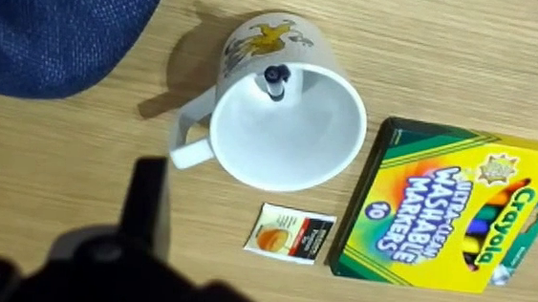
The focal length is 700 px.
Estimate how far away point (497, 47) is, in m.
0.508
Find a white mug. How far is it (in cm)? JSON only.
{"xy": [284, 109], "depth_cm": 48.9}
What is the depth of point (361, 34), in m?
0.498
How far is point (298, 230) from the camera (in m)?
0.601
